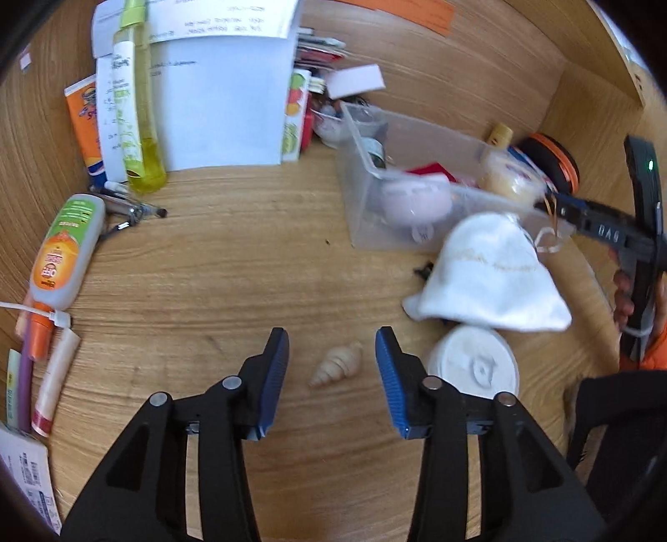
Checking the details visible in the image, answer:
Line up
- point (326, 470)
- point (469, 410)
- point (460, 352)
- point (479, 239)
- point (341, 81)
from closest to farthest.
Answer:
point (469, 410), point (326, 470), point (460, 352), point (479, 239), point (341, 81)

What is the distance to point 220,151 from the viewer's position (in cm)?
23.6

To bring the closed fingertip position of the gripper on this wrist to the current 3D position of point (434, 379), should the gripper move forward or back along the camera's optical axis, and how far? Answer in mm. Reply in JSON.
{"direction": "back", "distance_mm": 54}

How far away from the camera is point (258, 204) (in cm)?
21.8

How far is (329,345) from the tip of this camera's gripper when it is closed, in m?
0.022

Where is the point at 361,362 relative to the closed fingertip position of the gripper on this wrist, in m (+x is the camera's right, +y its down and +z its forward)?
(0.017, 0.021, 0.016)

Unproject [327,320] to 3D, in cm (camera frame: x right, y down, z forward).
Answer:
(-0.4, 3.3, 16.0)

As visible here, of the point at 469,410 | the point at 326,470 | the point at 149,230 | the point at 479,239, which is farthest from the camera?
the point at 149,230

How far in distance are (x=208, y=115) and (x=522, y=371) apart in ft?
1.218

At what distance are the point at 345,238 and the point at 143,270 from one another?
0.164 m

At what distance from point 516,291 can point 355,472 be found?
0.481ft

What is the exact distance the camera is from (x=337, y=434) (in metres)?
0.116

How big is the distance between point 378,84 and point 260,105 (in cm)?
15.1

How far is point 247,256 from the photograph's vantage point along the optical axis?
180 millimetres

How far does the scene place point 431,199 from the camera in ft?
0.535

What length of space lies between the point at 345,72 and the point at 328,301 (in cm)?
26.5

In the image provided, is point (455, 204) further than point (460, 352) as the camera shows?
Yes

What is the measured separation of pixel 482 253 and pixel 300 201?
0.531ft

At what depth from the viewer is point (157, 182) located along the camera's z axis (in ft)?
0.671

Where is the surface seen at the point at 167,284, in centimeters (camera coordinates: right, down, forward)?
(-11.4, 1.1, 15.0)

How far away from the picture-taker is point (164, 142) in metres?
0.204

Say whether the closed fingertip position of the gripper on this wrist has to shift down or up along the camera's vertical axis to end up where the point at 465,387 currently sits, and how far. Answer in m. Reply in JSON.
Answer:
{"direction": "down", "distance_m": 0.029}

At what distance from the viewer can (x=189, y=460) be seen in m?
0.088

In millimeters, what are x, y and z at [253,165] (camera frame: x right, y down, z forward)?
(-88, -115, 258)

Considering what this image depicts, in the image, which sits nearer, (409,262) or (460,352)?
(460,352)

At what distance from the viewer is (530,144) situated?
14.23 inches

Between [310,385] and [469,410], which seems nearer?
[469,410]
